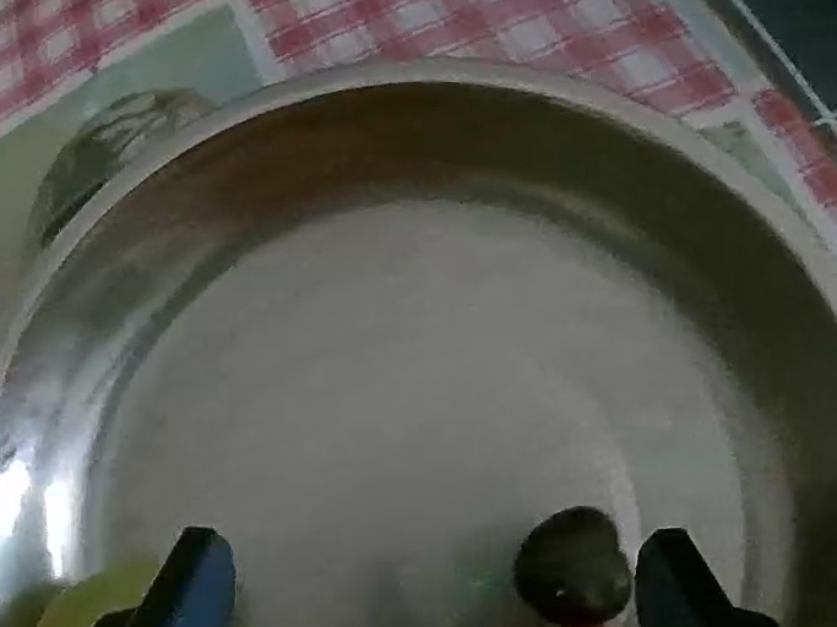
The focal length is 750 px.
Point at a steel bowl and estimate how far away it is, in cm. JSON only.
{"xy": [387, 316], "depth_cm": 19.6}
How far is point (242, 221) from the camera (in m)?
0.199
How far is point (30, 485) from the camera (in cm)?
17.9
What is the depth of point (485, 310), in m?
0.192
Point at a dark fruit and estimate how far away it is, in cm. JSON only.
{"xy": [571, 570], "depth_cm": 15.2}
